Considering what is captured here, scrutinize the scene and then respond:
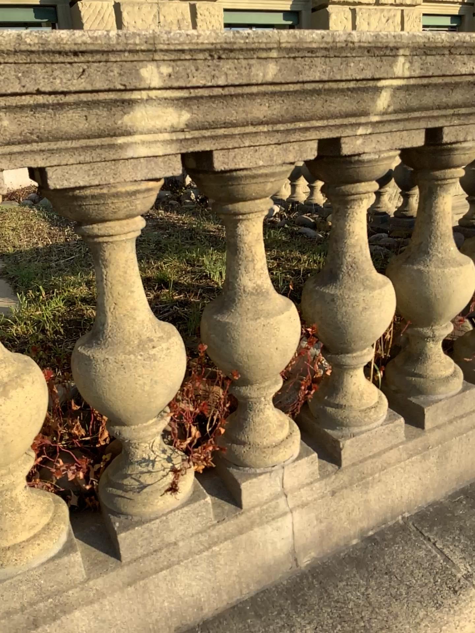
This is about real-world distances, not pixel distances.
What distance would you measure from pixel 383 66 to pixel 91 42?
0.46 meters

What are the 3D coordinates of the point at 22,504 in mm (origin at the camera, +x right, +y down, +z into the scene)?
(-368, 335, 892)

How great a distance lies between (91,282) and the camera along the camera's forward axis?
954mm

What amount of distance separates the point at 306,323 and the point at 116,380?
542mm

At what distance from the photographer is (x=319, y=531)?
1.17 meters

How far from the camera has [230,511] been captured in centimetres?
106

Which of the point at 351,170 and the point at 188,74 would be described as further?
the point at 351,170

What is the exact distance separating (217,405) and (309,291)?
32 cm

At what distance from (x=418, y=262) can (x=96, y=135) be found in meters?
0.81

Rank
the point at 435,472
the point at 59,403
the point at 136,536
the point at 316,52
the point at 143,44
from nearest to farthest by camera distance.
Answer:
the point at 143,44
the point at 316,52
the point at 136,536
the point at 59,403
the point at 435,472

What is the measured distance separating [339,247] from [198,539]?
2.17 feet

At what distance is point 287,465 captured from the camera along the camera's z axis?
1.11 meters

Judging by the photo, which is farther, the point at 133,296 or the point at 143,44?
the point at 133,296

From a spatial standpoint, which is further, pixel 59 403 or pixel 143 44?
pixel 59 403

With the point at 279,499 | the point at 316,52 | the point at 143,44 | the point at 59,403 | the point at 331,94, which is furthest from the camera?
the point at 59,403

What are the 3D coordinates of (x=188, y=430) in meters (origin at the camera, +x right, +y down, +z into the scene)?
(-0.11, 0.26, 1.13)

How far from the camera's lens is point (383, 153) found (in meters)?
1.02

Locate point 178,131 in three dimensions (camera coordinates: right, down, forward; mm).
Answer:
(-85, -259, 753)

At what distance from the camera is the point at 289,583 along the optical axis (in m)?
1.11

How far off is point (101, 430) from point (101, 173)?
1.95ft

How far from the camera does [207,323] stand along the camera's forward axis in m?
1.01

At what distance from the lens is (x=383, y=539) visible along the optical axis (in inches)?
47.3

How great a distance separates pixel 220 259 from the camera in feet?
7.17
